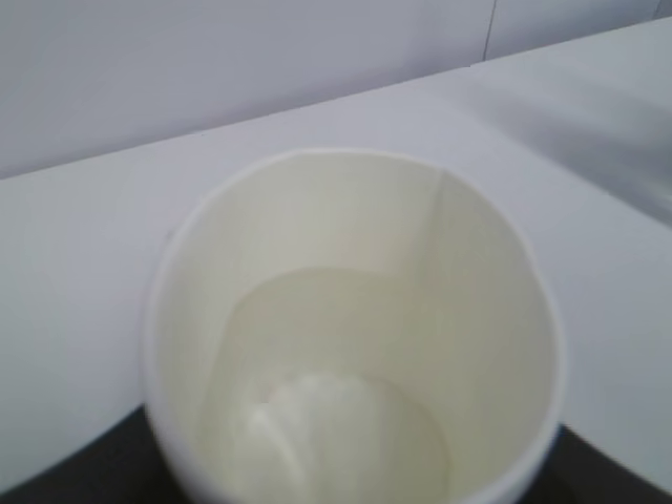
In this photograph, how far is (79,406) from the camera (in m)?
0.170

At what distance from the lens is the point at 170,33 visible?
287 millimetres

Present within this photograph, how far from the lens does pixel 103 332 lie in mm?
195

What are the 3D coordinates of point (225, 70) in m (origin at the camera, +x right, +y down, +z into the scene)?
(-0.068, -0.101, 0.319)

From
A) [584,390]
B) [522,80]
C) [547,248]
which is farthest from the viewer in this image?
[522,80]

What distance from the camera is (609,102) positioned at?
0.374m

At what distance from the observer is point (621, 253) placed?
243 millimetres

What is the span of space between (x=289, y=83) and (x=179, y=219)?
147 mm

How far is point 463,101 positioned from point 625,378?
0.233 meters

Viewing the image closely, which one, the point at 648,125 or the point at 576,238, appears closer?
the point at 576,238

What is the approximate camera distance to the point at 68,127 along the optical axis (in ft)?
0.937

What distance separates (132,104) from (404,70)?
0.208 metres

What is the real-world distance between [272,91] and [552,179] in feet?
0.609

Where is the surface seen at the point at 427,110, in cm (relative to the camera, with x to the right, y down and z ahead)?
(6.3, -8.5, 35.5)

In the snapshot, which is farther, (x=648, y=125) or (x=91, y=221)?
(x=648, y=125)

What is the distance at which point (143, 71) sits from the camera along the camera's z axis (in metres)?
0.291

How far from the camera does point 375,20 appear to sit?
362mm

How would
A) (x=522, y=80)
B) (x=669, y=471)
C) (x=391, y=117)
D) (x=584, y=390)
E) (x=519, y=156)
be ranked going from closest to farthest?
(x=669, y=471) → (x=584, y=390) → (x=519, y=156) → (x=391, y=117) → (x=522, y=80)

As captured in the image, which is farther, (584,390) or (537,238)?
(537,238)

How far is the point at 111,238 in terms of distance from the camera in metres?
0.237

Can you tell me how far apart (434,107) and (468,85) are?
5.1 cm

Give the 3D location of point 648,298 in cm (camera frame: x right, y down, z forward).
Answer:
(13.2, 2.7, 22.0)

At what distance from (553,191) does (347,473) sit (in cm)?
19.8
